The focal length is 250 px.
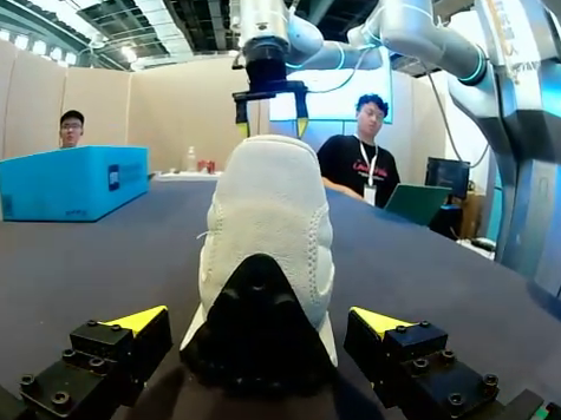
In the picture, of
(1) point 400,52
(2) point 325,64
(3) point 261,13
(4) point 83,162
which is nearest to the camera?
(4) point 83,162

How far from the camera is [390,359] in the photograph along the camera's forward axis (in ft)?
0.220

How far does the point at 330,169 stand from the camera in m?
1.349

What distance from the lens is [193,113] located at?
7.567ft

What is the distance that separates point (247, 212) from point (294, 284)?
3.3 centimetres

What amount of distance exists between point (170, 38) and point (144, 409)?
18.858 feet

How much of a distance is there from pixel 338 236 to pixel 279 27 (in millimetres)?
399

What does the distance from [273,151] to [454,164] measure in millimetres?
2661

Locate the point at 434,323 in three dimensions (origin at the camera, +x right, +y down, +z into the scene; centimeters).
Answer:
(12.9, 9.1, 16.2)

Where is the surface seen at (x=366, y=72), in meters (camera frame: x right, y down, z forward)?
(0.681, -1.055, 1.635)

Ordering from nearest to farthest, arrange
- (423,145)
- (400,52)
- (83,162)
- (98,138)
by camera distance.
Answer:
1. (83,162)
2. (400,52)
3. (98,138)
4. (423,145)

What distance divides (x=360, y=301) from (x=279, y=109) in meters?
2.090

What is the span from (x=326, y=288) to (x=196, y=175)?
1865mm

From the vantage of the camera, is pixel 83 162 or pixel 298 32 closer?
pixel 83 162

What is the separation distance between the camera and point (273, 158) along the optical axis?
9.4cm

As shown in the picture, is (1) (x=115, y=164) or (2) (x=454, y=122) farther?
(2) (x=454, y=122)

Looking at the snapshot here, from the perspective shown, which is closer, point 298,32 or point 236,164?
point 236,164

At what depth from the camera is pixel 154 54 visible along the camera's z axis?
418.9cm

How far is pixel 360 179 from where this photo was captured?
135.0 cm

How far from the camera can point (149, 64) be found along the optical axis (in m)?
4.217

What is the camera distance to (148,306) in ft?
0.553

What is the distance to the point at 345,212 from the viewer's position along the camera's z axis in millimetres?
546

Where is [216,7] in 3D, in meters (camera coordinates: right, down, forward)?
(-1.144, -4.018, 3.603)
